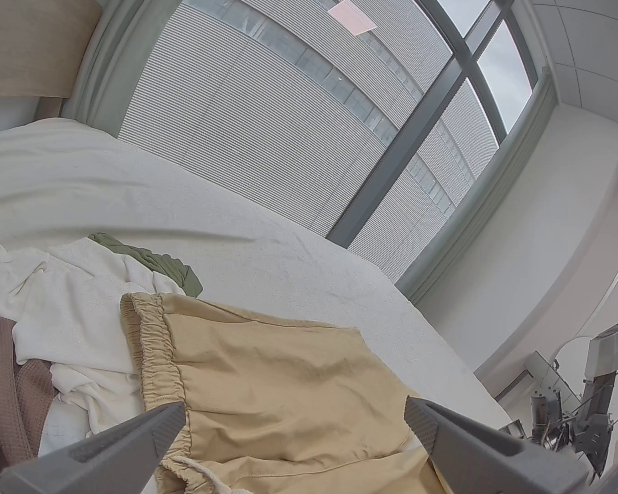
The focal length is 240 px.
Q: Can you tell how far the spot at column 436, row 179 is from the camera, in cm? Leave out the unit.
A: 159.7
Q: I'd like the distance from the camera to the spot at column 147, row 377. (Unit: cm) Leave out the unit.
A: 11.8
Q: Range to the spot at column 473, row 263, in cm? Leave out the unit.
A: 183.0
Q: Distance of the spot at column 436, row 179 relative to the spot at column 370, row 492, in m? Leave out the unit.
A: 1.829
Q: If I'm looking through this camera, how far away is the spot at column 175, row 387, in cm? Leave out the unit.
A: 12.7
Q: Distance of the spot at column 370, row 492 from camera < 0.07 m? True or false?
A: False
